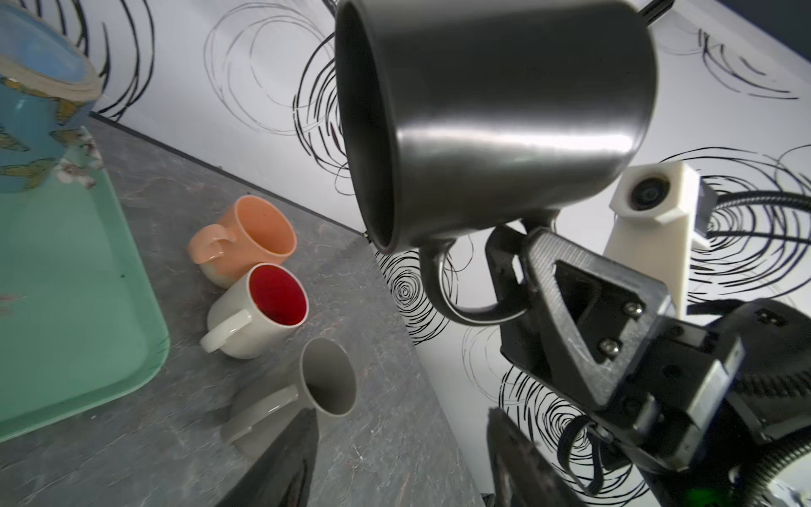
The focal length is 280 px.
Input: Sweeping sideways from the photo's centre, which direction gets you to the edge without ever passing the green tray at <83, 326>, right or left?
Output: Right
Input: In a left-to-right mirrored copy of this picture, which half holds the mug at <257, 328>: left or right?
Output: Right
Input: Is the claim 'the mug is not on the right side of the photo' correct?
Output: Yes
